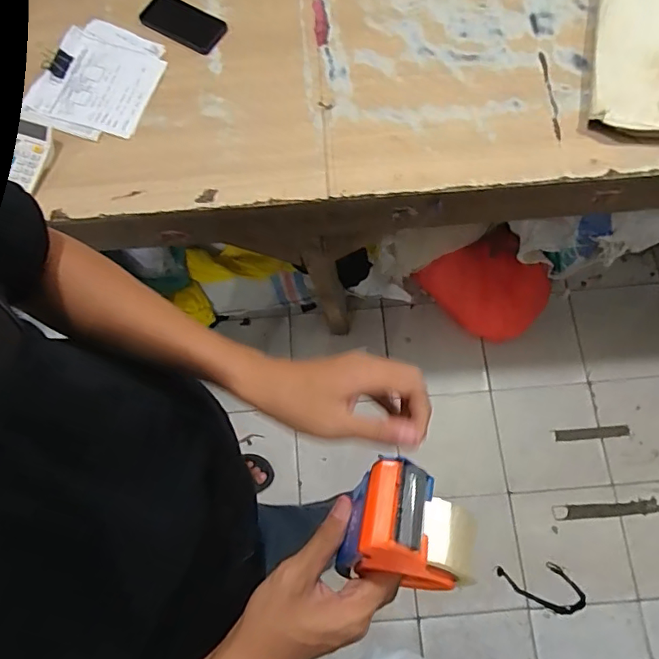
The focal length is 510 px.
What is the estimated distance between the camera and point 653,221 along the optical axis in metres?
1.179

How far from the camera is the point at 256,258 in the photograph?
51.91 inches

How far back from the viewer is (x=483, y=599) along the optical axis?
1.396m

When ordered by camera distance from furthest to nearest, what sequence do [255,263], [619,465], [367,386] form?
[619,465] → [255,263] → [367,386]

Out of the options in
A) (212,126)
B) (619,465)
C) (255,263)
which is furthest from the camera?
(619,465)

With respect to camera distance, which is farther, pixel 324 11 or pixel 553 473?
pixel 553 473

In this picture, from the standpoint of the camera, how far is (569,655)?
133.4cm

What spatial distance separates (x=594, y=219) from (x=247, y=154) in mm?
806

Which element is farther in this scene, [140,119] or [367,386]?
[140,119]

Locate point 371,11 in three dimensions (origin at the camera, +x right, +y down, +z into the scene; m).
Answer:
(0.079, -0.599, 0.956)

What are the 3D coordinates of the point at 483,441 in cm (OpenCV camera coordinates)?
(46.1, 33.7, 151.9)

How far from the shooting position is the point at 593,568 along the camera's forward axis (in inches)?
54.41

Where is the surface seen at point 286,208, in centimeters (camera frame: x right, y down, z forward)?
(-7.2, -20.2, 84.7)

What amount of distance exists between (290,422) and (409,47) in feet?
2.625

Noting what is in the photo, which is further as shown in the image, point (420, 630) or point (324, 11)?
point (420, 630)

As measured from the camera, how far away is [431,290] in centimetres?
160.4

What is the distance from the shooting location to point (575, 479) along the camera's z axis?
1.466 metres

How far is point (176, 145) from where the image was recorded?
0.878 metres

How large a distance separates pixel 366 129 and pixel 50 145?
527 mm

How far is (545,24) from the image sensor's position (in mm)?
926

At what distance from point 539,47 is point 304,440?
3.664 feet

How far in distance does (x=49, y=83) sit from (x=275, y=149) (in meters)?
0.421

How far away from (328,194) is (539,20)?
0.525m
